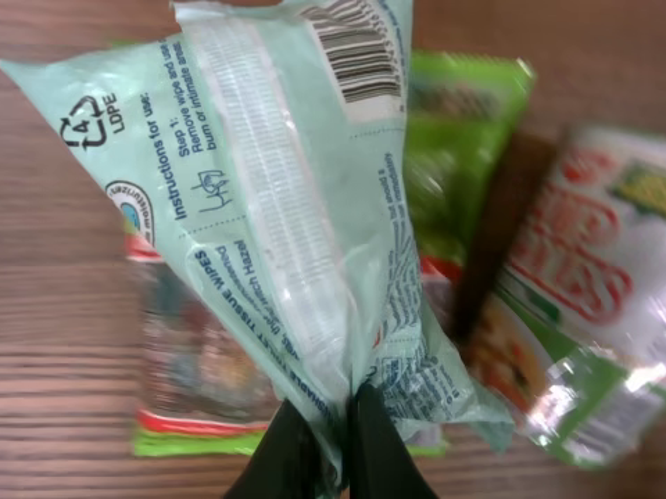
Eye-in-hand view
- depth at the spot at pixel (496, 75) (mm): 157
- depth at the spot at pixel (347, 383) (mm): 84
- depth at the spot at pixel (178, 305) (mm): 176
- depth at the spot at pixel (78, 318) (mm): 187
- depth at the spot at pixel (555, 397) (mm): 156
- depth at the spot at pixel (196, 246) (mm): 87
